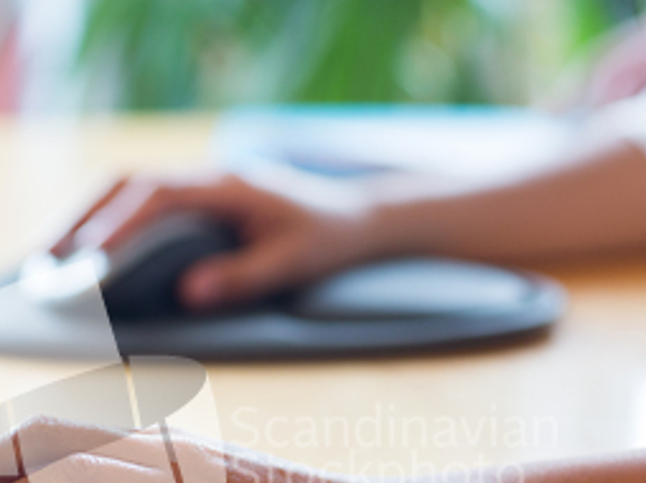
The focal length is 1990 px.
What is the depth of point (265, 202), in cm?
91.9
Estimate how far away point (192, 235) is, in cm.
89.0
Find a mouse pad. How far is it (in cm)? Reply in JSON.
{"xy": [298, 316], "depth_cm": 87.6}
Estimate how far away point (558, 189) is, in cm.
99.3
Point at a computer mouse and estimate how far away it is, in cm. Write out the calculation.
Pixel: (130, 268)
Endpoints: (26, 296), (240, 240)
Size in the image = sqrt((240 - 26)^2 + (296 - 240)^2) = 221 px
True size ≈ 9.7 cm
Distance from the camera = focal length * true size / size in the image = 1990 * 9.7 / 221 = 87.3 cm
